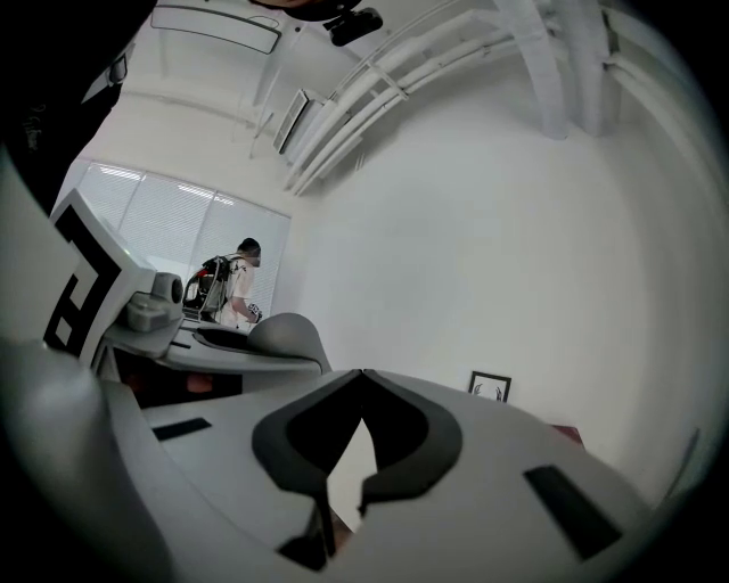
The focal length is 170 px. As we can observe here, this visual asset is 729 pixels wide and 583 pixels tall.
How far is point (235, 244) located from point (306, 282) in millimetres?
1088

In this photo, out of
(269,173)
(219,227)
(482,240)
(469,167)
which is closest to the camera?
(482,240)

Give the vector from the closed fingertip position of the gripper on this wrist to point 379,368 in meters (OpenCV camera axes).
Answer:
(0.094, 0.424, 0.850)

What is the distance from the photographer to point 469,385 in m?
0.565

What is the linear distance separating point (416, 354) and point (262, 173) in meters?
2.926

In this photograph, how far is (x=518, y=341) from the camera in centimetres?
48.6

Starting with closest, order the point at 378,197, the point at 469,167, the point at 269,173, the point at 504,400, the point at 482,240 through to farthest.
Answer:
the point at 504,400
the point at 482,240
the point at 469,167
the point at 378,197
the point at 269,173

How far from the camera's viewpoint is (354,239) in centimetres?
143.4

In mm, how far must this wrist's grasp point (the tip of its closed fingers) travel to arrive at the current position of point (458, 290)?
736

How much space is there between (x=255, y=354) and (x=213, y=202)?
8.877 feet

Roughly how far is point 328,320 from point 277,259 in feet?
4.353

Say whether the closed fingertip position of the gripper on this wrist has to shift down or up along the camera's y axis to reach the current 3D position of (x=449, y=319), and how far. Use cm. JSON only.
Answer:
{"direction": "down", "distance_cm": 8.8}

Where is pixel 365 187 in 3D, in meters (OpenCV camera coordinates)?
(-0.001, -0.957, 1.496)

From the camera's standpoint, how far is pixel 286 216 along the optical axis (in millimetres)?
2281

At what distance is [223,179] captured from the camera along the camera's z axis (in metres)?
1.687

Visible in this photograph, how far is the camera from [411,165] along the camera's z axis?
41.99 inches

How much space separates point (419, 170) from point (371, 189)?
1.664 ft

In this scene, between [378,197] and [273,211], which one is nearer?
[378,197]

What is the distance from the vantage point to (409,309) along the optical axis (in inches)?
35.05

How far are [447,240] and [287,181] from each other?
2361mm

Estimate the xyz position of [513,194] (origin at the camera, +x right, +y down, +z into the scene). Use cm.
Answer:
(64.8, -41.1, 55.6)

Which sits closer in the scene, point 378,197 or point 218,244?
point 378,197

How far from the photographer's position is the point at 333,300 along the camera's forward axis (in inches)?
59.87

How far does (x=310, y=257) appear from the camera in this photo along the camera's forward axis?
2.187m

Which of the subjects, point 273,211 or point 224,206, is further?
point 273,211

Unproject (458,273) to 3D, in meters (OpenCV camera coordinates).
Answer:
(0.423, -0.064, 0.722)

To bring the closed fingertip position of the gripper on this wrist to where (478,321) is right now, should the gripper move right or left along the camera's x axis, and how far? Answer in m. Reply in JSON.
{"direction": "right", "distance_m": 0.468}
